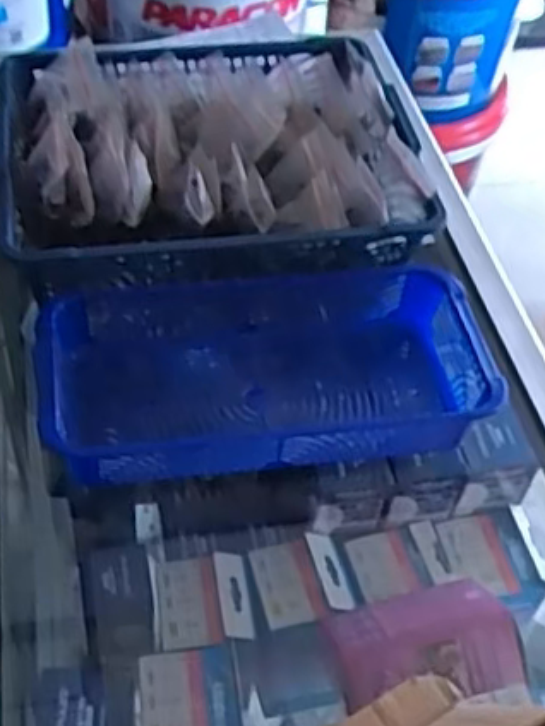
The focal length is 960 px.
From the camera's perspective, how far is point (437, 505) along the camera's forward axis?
690 millimetres

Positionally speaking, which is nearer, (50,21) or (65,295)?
(65,295)

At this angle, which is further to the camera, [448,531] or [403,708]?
[448,531]

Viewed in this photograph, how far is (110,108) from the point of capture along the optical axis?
71.0 cm

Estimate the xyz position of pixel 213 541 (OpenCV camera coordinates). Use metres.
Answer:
(-0.042, 0.124, 0.678)

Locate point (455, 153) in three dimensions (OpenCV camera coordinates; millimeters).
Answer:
(267, -308, 1411)

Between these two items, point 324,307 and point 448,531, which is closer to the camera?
point 324,307

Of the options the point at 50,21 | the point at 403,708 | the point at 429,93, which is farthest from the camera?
the point at 429,93

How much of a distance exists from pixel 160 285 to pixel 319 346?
0.407ft

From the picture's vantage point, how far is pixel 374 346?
0.670 metres

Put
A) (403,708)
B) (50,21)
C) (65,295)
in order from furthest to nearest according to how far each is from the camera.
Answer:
(50,21) → (65,295) → (403,708)

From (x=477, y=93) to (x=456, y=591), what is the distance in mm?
908

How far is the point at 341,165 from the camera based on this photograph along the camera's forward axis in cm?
65.9

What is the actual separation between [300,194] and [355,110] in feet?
0.406

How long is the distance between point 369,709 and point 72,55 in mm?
505

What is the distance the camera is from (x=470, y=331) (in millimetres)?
603

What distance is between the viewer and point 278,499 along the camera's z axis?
2.019ft

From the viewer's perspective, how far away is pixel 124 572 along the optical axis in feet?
2.318

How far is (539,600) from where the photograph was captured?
0.684 metres

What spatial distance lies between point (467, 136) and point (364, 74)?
0.747 m

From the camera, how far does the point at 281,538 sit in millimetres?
691

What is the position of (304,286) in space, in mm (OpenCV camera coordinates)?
(21, -50, 630)

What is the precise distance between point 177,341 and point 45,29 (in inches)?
25.74
